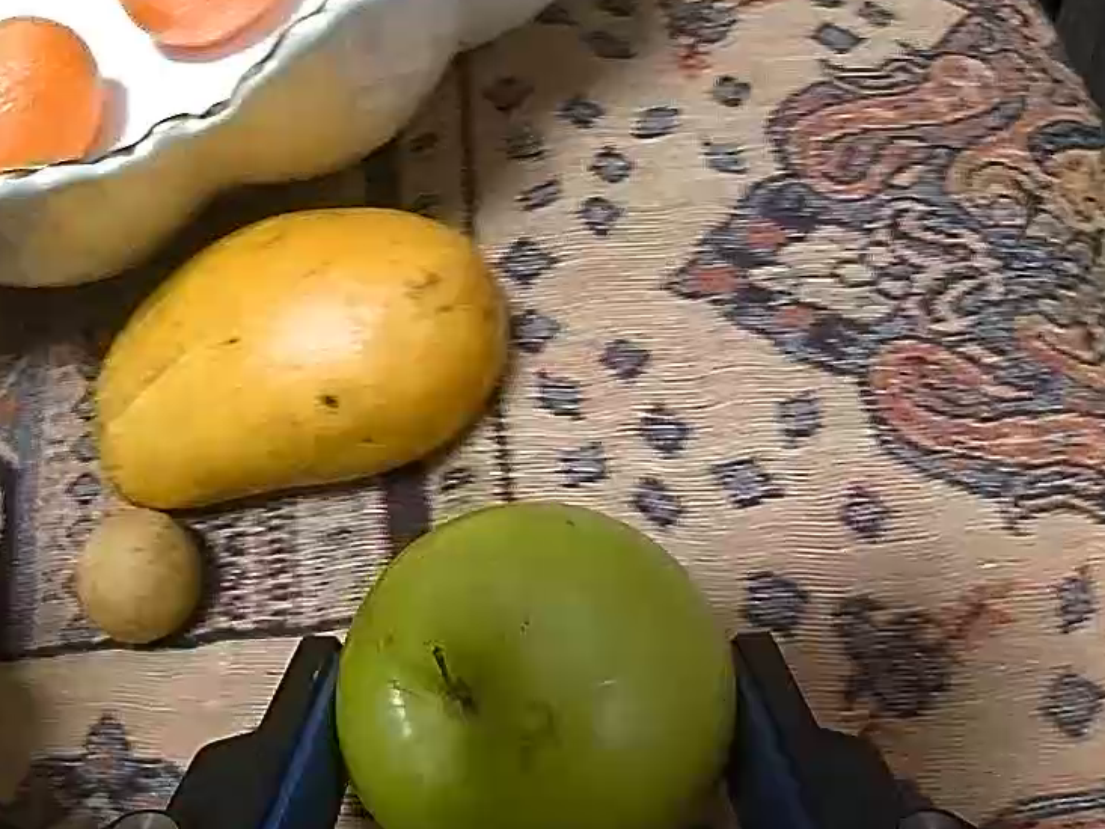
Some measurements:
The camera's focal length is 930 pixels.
1. If someone meant to list the green apple and the mango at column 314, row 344 from right to left but mistakenly went left to right, which would they name first, the green apple or the mango?
(A) the green apple (B) the mango
(B) the mango
2. Which side of the green apple, left or right in the camera view, faces away from the mango?
(A) left (B) right
(B) right
3. Does the mango fail to be farther from the camera than the green apple?
(A) yes (B) no
(B) no
4. Under the rule 'ignore the mango unless it is the nearer of it and the green apple to the lens', is the mango ignored?
(A) no (B) yes
(B) yes
